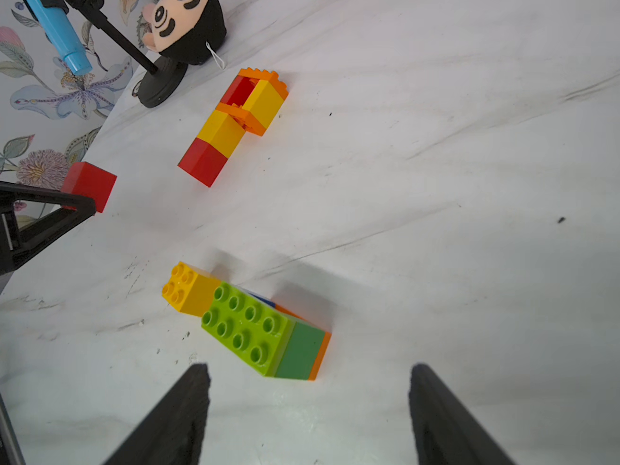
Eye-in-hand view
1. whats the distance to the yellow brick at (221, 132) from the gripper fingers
About 311 millimetres.
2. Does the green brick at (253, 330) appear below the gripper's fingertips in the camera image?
No.
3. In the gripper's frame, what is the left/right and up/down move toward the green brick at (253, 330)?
Left by 34 millimetres, then down by 60 millimetres.
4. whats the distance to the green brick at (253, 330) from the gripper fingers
About 104 millimetres.
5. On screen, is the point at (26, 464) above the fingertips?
No.
